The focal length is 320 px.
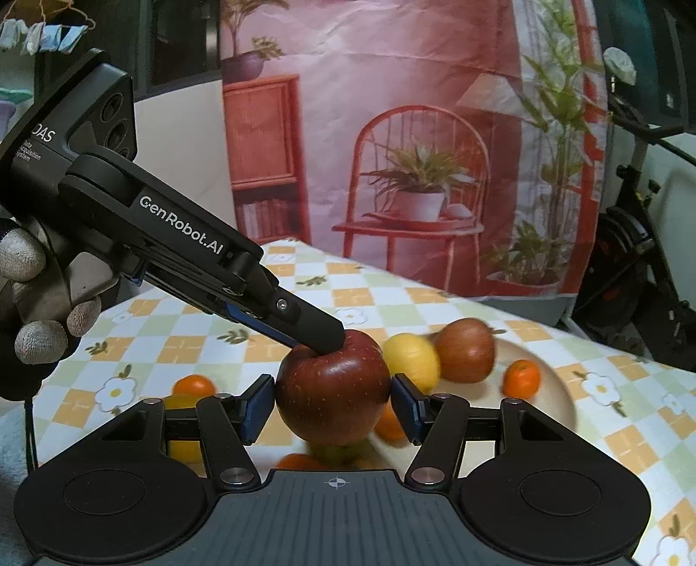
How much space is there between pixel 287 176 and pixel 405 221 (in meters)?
0.36

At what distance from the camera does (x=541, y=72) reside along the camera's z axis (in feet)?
2.11

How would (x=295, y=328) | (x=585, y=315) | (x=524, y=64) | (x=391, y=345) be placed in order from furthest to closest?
(x=585, y=315) → (x=524, y=64) → (x=391, y=345) → (x=295, y=328)

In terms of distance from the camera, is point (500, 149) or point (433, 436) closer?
point (433, 436)

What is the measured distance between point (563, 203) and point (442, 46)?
637mm

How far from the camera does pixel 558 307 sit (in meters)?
1.06

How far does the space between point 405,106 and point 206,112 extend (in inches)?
28.26

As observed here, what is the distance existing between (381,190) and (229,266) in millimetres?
821

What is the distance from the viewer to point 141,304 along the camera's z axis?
18.26 inches

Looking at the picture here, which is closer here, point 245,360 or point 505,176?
point 245,360

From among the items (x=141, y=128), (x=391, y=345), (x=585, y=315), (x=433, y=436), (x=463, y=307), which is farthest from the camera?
(x=585, y=315)

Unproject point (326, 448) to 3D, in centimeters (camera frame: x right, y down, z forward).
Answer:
(-0.5, 9.9, 20.8)

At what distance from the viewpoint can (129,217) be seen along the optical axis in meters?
0.09

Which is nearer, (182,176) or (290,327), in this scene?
(290,327)

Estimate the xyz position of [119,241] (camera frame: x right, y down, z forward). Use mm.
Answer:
(-89, -26, 112)

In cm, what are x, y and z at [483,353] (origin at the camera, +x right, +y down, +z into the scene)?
(13.0, 4.3, 25.9)

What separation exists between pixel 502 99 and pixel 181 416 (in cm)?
102.8

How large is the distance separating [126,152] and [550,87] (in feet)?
3.65

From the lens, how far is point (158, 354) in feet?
1.15

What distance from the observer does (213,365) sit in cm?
33.4

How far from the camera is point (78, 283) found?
0.11 meters

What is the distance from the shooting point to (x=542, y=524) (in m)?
0.04

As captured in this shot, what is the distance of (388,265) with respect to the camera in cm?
96.5
